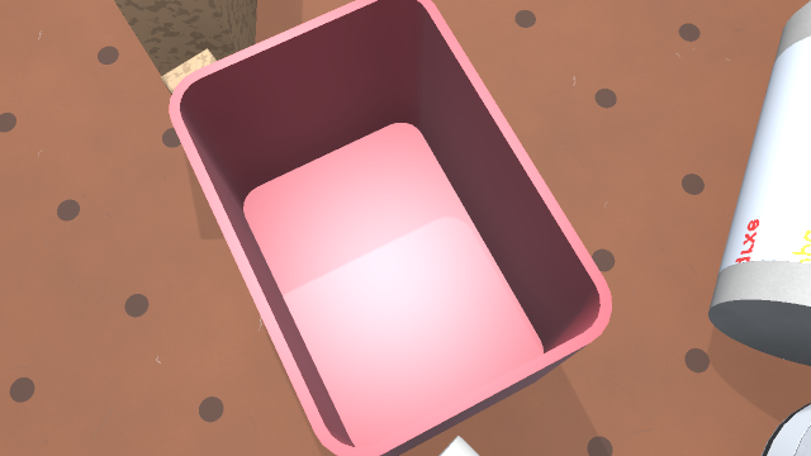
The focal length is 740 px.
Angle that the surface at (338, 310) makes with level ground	0 degrees
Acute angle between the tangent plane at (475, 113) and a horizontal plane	90 degrees
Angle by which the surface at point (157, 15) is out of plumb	0 degrees
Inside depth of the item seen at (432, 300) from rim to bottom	9 cm
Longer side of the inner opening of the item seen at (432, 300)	13 cm
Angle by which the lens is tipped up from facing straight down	18 degrees
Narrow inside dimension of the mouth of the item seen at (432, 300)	9 cm
